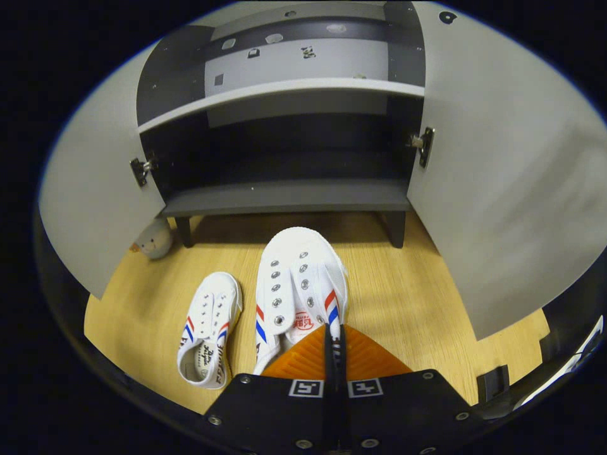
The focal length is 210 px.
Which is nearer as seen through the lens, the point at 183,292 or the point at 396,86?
the point at 396,86

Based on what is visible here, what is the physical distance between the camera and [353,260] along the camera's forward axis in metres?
0.344

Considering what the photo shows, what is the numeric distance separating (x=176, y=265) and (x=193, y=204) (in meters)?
0.165

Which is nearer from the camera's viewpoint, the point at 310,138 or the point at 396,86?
the point at 396,86

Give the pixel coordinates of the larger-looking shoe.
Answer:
(300, 284)

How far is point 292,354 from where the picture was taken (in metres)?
0.096

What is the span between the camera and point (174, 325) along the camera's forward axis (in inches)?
10.14

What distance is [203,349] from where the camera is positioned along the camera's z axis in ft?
0.630

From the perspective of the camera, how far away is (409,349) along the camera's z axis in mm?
200

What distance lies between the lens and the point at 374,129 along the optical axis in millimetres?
458

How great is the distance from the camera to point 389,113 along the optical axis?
39.5cm

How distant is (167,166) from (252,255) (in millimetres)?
286

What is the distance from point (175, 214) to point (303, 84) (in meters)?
0.317

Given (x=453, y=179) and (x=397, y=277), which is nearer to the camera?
(x=453, y=179)

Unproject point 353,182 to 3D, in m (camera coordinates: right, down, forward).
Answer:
(0.084, -0.089, 0.330)

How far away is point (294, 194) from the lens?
31.2 cm

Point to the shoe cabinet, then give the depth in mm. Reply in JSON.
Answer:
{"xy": [287, 196], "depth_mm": 310}

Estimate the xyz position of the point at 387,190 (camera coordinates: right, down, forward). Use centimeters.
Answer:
(13.5, -6.9, 30.2)

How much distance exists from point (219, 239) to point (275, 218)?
14.0cm

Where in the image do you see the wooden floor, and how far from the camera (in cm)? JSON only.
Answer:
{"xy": [407, 297], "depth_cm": 26.8}
